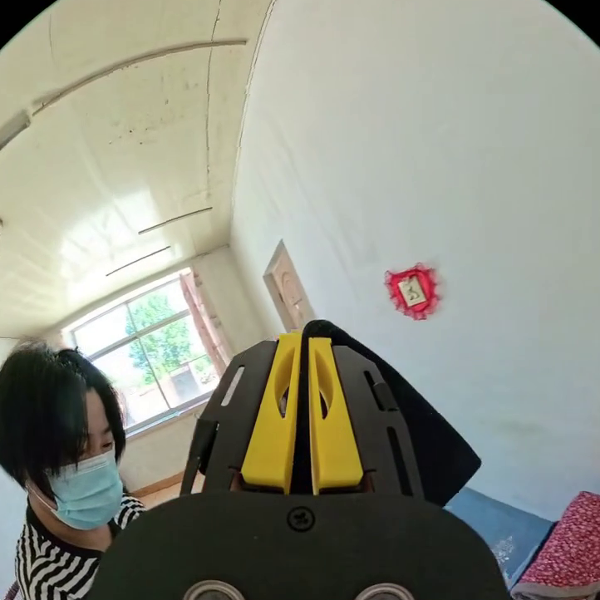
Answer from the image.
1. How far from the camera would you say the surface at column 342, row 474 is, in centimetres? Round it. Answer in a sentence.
The surface at column 342, row 474 appears at a camera distance of 5 centimetres.
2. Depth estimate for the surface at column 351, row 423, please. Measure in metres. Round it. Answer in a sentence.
In this image, the depth of the surface at column 351, row 423 is roughly 0.07 metres.
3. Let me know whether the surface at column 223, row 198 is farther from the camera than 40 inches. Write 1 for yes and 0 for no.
1
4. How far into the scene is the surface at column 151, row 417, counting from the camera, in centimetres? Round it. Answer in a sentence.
The distance from the camera to the surface at column 151, row 417 is 259 centimetres.
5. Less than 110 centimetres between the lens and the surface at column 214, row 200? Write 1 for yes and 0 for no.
0
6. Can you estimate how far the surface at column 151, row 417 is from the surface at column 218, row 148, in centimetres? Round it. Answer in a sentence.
The distance of the surface at column 218, row 148 from the surface at column 151, row 417 is about 328 centimetres.
